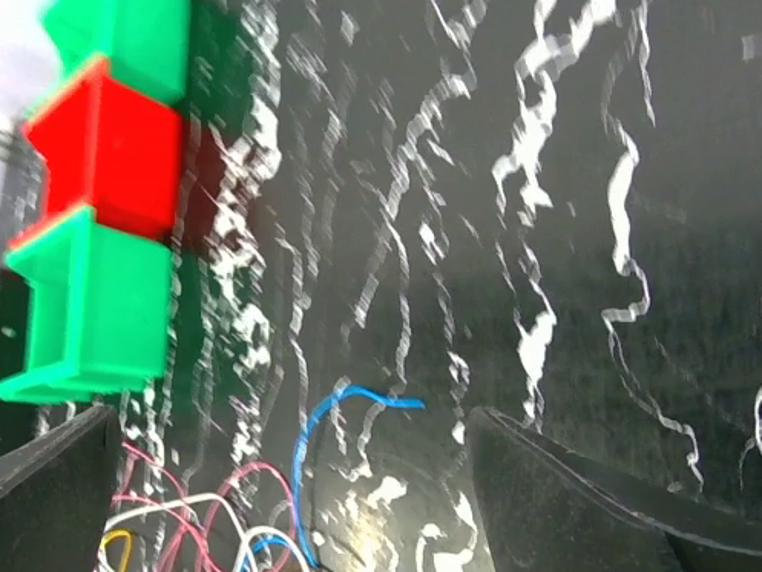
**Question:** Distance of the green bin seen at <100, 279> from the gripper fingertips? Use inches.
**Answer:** Approximately 12.0 in.

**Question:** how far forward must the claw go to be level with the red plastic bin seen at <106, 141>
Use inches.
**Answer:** Approximately 12.2 in.

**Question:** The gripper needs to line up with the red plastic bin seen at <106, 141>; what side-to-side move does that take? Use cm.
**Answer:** Left: 13.7 cm.

